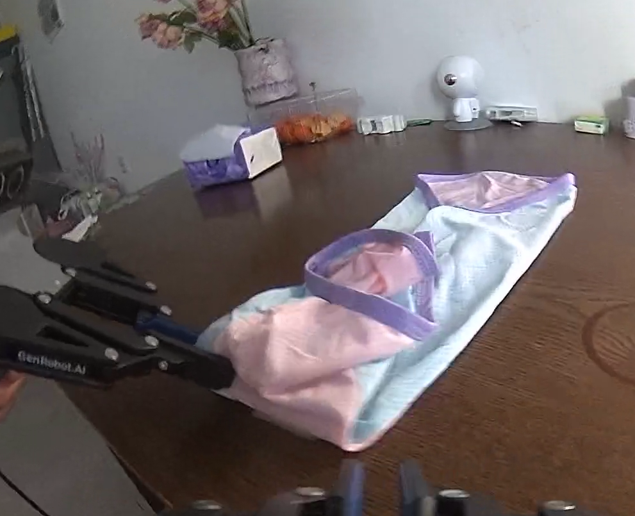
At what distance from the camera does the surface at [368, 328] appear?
approximately 0.224 meters
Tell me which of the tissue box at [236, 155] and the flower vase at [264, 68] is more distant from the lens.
the flower vase
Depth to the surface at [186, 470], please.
approximately 0.220 meters
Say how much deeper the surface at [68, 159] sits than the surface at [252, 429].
approximately 2.513 meters
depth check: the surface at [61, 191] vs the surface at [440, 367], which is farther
the surface at [61, 191]
